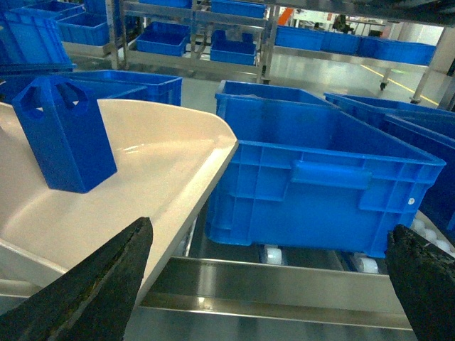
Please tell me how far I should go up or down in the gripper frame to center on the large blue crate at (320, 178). Down: 12.0 cm.
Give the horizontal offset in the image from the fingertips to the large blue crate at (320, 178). Right: 10.1 cm.
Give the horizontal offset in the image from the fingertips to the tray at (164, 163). Left: 8.3 cm.
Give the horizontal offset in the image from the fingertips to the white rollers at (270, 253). Right: 4.4 cm.
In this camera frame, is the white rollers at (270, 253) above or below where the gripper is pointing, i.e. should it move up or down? Down.
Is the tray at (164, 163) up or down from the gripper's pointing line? Down.
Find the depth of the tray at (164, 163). ~29.8 cm.
